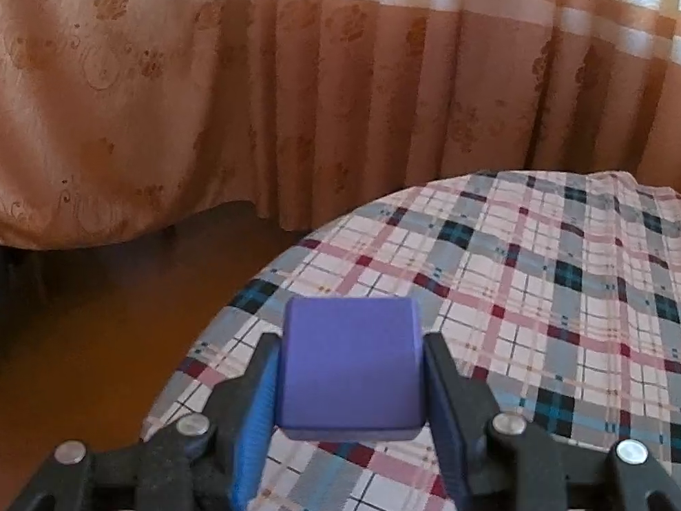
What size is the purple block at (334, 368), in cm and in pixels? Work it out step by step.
True span ≈ 3.7 cm
Endpoints: (280, 368), (421, 369)
Apparent span = √((421 - 280)² + (369 - 368)²) = 141 px
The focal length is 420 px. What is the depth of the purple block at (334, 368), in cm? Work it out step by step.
Distance = focal length × true span / apparent span = 420 × 3.7 / 141 = 11.0 cm
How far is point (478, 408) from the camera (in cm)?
8.4
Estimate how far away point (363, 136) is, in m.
0.837
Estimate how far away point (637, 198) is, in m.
0.328
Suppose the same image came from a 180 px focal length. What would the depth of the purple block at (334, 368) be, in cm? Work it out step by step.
Distance = focal length × true span / apparent span = 180 × 3.7 / 141 = 4.7 cm
